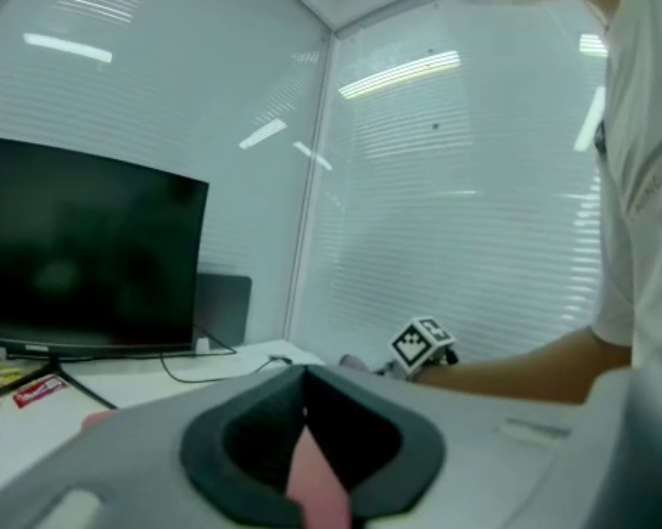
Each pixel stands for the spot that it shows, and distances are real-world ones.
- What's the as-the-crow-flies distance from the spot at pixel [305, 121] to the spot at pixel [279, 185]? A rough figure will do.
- 34cm
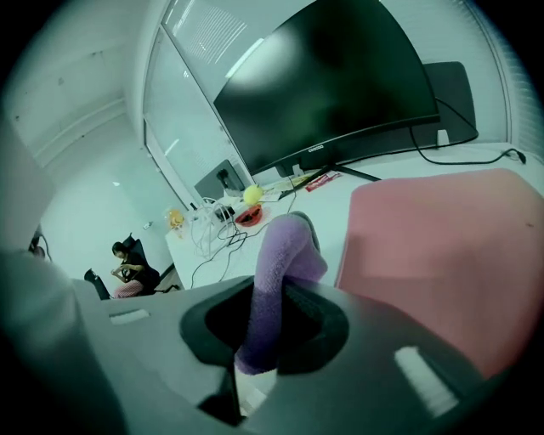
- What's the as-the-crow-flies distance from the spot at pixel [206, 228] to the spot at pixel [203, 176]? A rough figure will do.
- 89cm
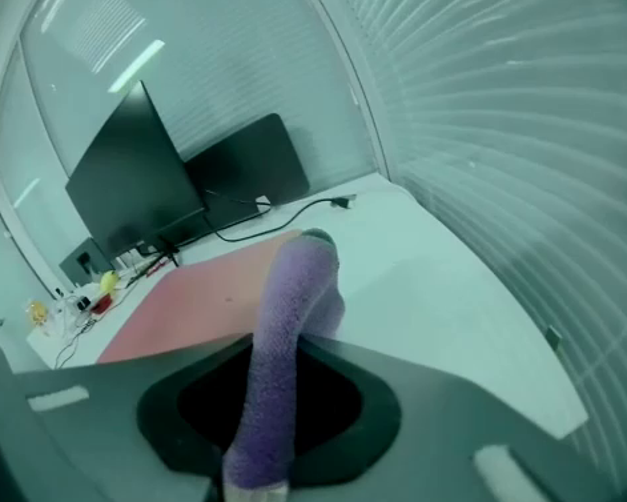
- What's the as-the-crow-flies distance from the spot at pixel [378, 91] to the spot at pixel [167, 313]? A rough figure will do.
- 74cm
